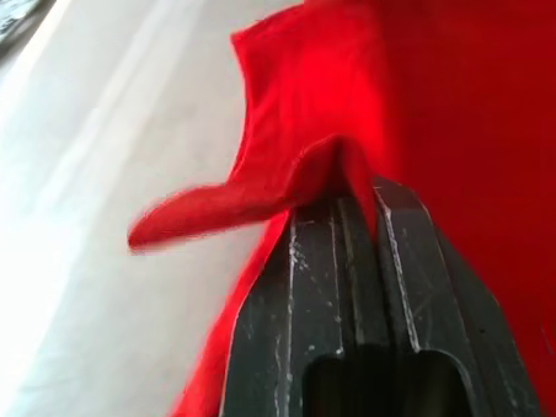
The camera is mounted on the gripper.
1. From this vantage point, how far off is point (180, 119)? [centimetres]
Approximately 24.7 cm.
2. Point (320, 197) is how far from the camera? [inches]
That's 3.0 in.
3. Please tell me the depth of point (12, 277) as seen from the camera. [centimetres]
The depth is 23.5 cm.
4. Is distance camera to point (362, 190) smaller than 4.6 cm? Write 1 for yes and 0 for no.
0
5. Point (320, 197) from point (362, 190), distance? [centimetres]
My estimate is 0.7 cm.
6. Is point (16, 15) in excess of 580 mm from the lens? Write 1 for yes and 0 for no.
0
